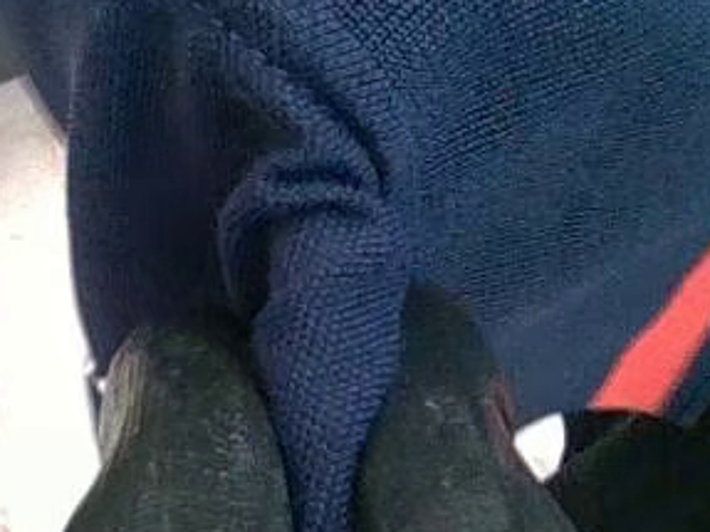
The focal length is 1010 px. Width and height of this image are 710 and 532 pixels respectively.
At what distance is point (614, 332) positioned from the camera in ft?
0.495

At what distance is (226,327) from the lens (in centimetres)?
7.9

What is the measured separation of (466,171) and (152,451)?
4.4cm

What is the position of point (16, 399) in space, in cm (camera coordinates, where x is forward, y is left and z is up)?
(83.7, 29.3, -11.6)

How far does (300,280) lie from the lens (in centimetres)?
7.2

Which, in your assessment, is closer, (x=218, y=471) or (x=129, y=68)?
(x=218, y=471)

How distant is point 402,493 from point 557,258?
6.3 cm

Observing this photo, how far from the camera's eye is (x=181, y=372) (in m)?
0.070

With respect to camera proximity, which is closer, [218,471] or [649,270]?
[218,471]

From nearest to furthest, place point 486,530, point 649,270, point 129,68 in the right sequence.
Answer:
point 486,530
point 129,68
point 649,270

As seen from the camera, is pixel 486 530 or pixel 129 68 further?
pixel 129 68

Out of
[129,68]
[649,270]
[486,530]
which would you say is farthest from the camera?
[649,270]

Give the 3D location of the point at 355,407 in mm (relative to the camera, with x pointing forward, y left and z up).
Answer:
(69, 0, -10)

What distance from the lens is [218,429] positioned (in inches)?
2.57

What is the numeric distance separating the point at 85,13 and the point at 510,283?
58mm

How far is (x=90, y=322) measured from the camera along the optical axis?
0.389ft

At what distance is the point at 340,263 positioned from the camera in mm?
73

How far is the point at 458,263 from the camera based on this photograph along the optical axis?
10.9 centimetres

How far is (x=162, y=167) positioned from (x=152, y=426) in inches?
1.34

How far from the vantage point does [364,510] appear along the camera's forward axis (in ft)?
0.211

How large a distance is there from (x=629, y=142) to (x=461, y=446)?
0.177 ft

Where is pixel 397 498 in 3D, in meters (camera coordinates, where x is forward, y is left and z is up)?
(0.063, -0.003, -0.015)
